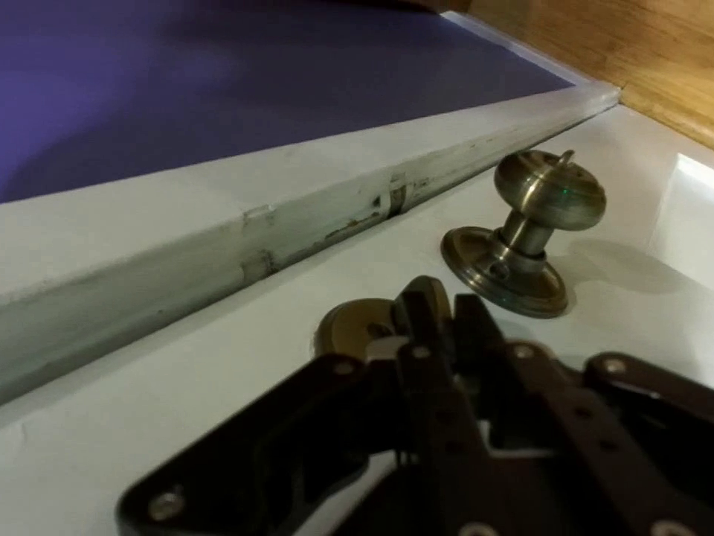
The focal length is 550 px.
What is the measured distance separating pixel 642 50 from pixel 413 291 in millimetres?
1037

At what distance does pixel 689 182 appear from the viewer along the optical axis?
0.758 metres

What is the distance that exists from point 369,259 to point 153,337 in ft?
0.354

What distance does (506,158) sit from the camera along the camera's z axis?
258 mm

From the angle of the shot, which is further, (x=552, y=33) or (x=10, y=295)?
(x=552, y=33)

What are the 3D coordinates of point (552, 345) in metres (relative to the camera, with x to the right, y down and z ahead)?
(0.085, 0.034, 0.240)

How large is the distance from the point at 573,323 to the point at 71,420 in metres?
0.218

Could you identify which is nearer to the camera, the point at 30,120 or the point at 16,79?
the point at 30,120

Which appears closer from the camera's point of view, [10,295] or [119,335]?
[10,295]

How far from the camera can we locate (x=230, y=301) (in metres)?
0.184

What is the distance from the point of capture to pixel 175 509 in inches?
3.22

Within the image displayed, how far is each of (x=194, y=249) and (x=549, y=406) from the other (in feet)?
0.391

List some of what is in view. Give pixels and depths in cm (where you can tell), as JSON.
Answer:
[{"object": "top lock", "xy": [352, 327], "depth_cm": 18.5}, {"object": "flat thumb-turn", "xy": [423, 282]}, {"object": "brass doorknob", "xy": [551, 189], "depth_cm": 24.1}]

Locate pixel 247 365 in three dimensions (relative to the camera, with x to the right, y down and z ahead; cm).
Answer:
(-3.3, 2.9, 16.4)

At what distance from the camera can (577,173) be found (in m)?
0.246

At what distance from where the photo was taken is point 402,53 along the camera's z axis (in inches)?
25.43

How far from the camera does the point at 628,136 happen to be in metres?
0.771

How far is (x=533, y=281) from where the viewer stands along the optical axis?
262mm
